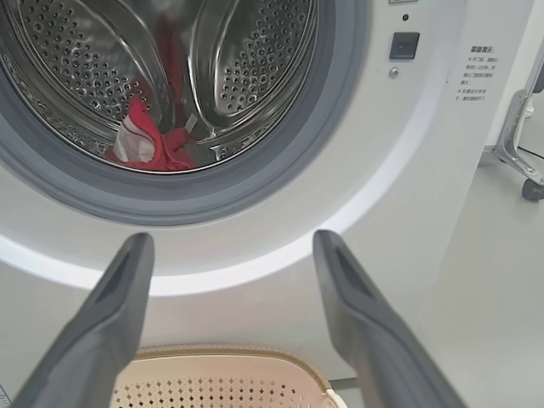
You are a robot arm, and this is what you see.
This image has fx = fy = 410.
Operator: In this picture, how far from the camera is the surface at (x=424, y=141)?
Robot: About 13.3 in
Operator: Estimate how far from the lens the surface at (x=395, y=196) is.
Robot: About 14.3 in
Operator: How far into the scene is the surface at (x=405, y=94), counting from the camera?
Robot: About 12.5 in
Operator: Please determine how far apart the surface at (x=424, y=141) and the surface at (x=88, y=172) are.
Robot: About 10.8 in
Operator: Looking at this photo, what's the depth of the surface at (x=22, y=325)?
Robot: About 14.6 in
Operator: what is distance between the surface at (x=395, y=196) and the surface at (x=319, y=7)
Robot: About 6.6 in
